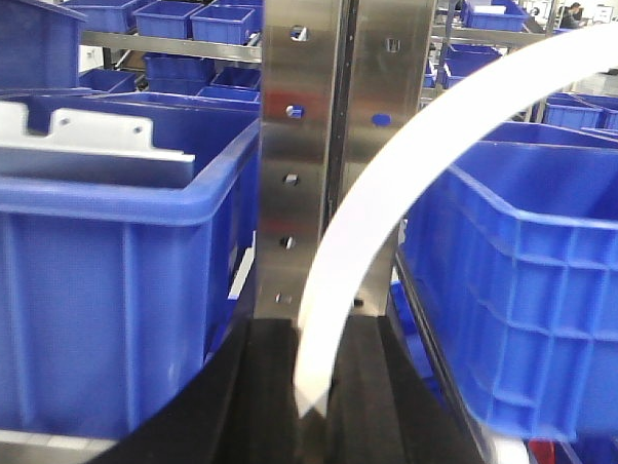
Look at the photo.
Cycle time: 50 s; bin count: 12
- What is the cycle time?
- The cycle time is 50 s.
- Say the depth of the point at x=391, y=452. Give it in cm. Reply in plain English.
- From where the picture was taken, the point at x=391, y=452 is about 7.2 centimetres away.
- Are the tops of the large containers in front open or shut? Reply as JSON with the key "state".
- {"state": "open"}
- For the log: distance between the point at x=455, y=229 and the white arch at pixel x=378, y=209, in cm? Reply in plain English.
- The distance from the point at x=455, y=229 to the white arch at pixel x=378, y=209 is 37.6 centimetres.
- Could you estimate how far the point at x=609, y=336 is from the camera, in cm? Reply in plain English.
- The point at x=609, y=336 appears at a camera distance of 32.8 centimetres.
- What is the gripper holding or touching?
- The gripper appears to be holding one end of a curved white strip.
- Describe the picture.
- A dark gripper with a curved white strip is in front of large blue bins and shiny metal posts, with more blue bins in the background.
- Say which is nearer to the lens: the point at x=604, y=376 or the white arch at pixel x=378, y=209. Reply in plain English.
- Out of the point at x=604, y=376 and the white arch at pixel x=378, y=209, closest to the camera is the white arch at pixel x=378, y=209.
